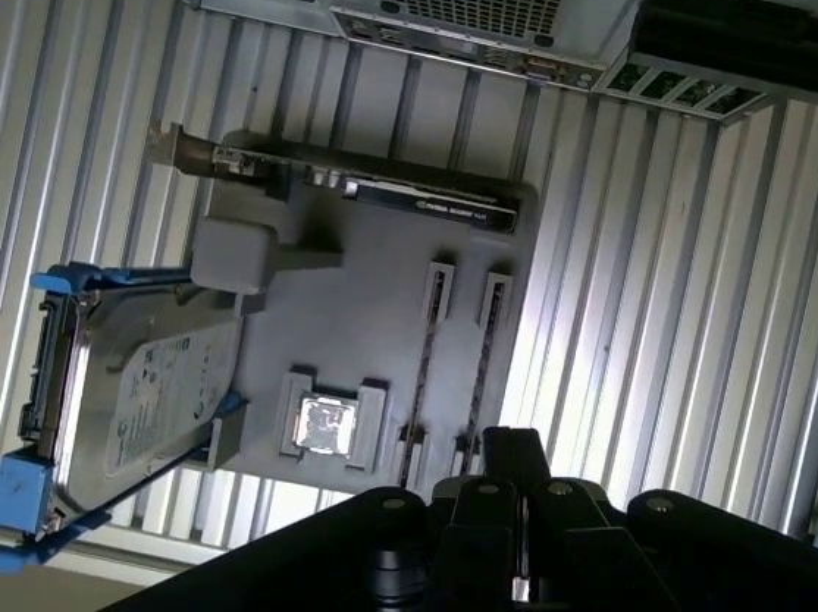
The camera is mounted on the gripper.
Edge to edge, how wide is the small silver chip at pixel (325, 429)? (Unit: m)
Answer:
Around 0.037 m
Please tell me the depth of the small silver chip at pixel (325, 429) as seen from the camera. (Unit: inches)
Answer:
Around 14.1 in
